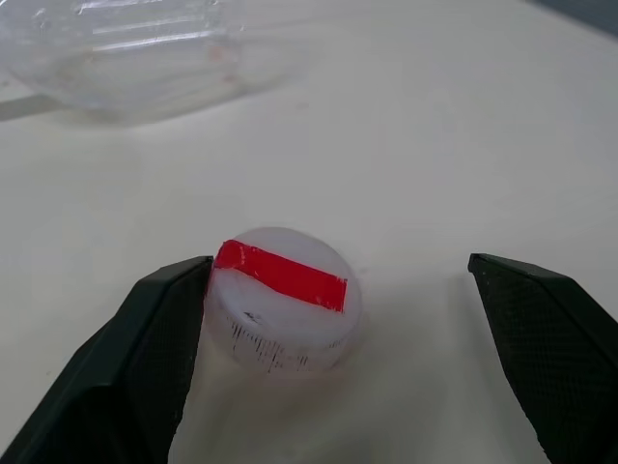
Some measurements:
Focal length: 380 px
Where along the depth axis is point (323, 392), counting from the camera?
92 millimeters.
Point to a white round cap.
(284, 297)
